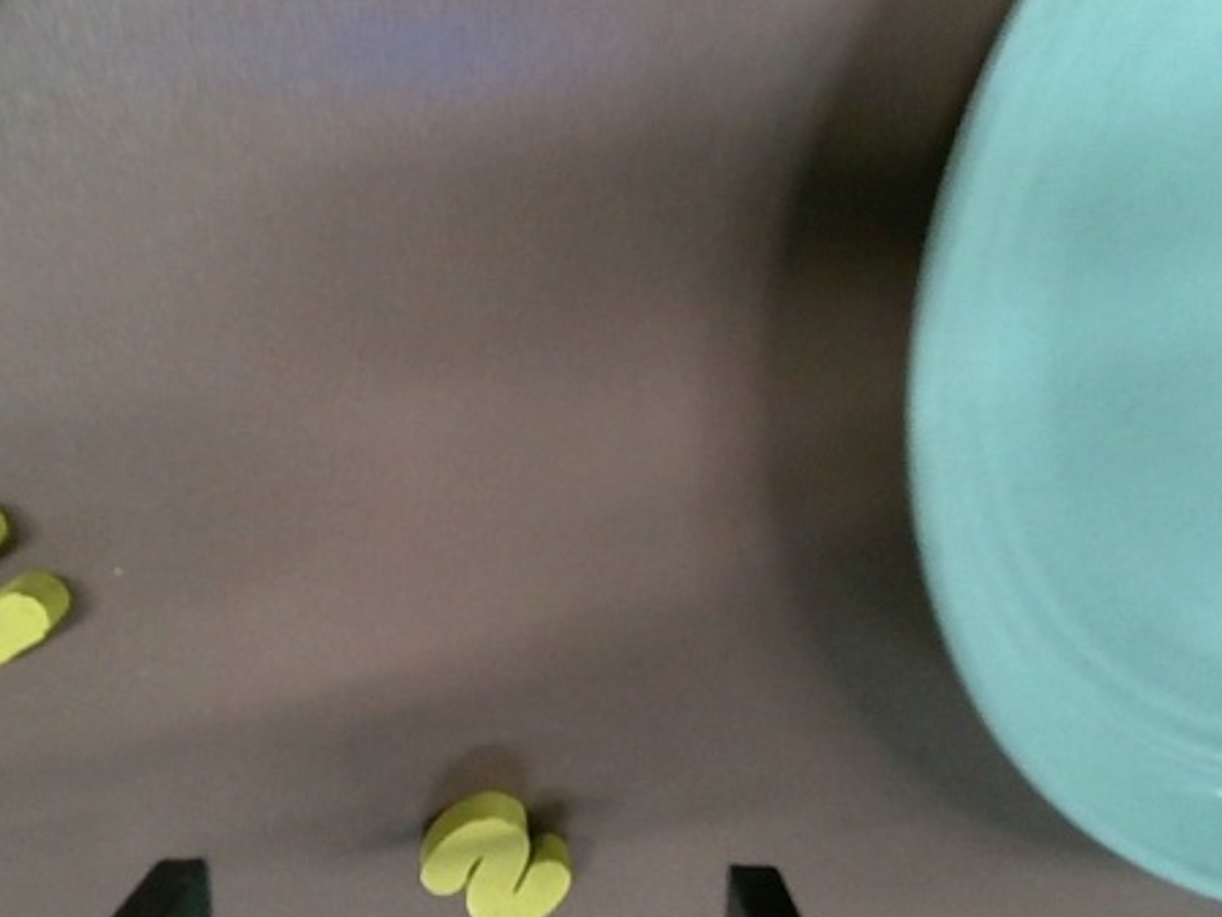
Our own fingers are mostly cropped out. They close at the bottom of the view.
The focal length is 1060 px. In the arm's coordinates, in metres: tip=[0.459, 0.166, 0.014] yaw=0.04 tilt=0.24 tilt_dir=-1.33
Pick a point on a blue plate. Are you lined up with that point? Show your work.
Blue plate: pixel (1160, 377)
Where the gripper would land: (477, 842)
Offset right in the picture ≈ 0.105 m
Offset up in the picture ≈ 0.077 m
Picture right, in the arm's axes = (cos(yaw), sin(yaw)) = (cos(0.04), sin(0.04)) = (0.999, 0.040)
Picture up, in the arm's axes = (-sin(yaw), cos(yaw)) = (-0.040, 0.999)
Move = offset right × picture right + offset up × picture up = 0.105 × (0.999, 0.040) + 0.077 × (-0.040, 0.999) = (0.102, 0.081) m
Target = tip + move = (0.459, 0.166) + (0.102, 0.081) = (0.561, 0.247) m
Distance to move = √(0.102² + 0.081²) = 0.130 m
Lined up (within 0.02 m)? 0.130 ≥ 0.02, so no
